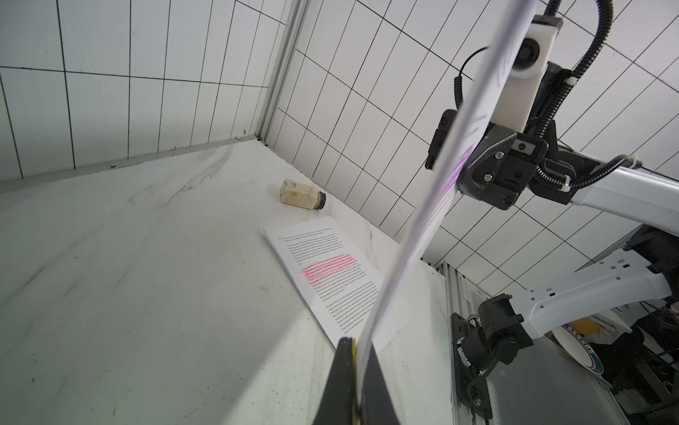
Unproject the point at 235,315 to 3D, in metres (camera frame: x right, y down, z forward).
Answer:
(-0.164, 0.135, 0.337)

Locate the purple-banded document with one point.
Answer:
(415,250)

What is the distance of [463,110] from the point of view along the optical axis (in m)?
0.07

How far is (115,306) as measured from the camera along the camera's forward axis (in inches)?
10.92

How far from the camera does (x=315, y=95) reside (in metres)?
0.70

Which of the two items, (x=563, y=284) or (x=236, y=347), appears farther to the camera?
(x=563, y=284)

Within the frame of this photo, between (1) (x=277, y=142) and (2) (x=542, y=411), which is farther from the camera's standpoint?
(1) (x=277, y=142)

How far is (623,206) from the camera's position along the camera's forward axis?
0.30m

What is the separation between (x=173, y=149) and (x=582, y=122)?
36.49 inches

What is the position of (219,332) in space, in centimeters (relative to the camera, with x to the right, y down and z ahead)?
(-17.4, 14.6, 31.1)

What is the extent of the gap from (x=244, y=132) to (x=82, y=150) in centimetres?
38.7

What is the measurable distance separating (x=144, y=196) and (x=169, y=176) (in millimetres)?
71

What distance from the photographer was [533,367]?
0.59 meters

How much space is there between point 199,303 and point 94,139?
328 mm

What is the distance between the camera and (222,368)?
28.6cm

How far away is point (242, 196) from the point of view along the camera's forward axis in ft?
1.70

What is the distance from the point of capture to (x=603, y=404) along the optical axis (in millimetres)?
626

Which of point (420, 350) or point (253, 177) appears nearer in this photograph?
point (420, 350)
